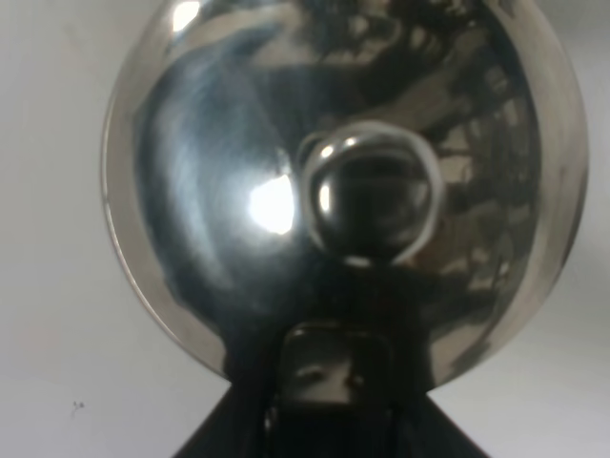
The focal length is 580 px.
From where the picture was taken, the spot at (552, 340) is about 217 millimetres away.
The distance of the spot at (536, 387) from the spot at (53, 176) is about 228 millimetres.
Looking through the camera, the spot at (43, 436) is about 245 millimetres away.
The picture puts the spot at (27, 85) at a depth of 271 millimetres.
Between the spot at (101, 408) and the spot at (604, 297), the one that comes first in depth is the spot at (604, 297).
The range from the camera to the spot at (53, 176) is 269 millimetres.
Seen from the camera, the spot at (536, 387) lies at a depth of 235 millimetres.
